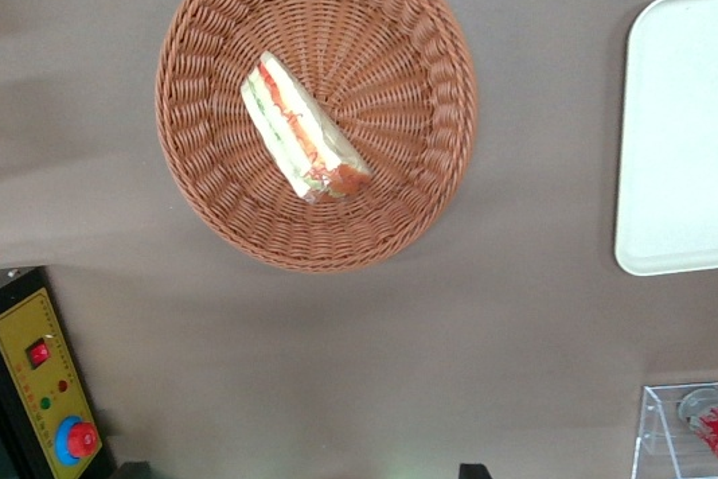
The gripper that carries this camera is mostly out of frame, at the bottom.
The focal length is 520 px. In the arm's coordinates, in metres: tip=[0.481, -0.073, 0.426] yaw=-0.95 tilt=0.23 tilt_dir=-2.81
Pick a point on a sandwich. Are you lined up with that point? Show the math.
Sandwich: pixel (319, 162)
Going straight down, the gripper lands at: (359, 206)
Offset right in the image ≈ -0.028 m
Offset up in the image ≈ 0.058 m
Image right, in the arm's axes = (cos(yaw), sin(yaw)) = (cos(-0.95), sin(-0.95)) = (0.582, -0.813)
Image up, in the arm's axes = (-sin(yaw), cos(yaw)) = (0.813, 0.582)
Move = offset right × image right + offset up × image up = -0.028 × (0.582, -0.813) + 0.058 × (0.813, 0.582) = (0.031, 0.057) m
Target = tip + move = (0.481, -0.073) + (0.031, 0.057) = (0.512, -0.016) m
Length of the move = √(0.031² + 0.057²) = 0.065 m
Lined up (within 0.02 m)? 0.065 ≥ 0.02, so no
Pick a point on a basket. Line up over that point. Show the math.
Basket: pixel (373, 42)
Going straight down, the gripper lands at: (359, 206)
Offset right in the image ≈ 0.013 m
Offset up in the image ≈ 0.153 m
Image right, in the arm's axes = (cos(yaw), sin(yaw)) = (cos(-0.95), sin(-0.95)) = (0.582, -0.813)
Image up, in the arm's axes = (-sin(yaw), cos(yaw)) = (0.813, 0.582)
Move = offset right × image right + offset up × image up = 0.013 × (0.582, -0.813) + 0.153 × (0.813, 0.582) = (0.132, 0.078) m
Target = tip + move = (0.481, -0.073) + (0.132, 0.078) = (0.613, 0.005) m
Length of the move = √(0.132² + 0.078²) = 0.153 m
Lined up already (within 0.02 m)? 0.153 ≥ 0.02, so no
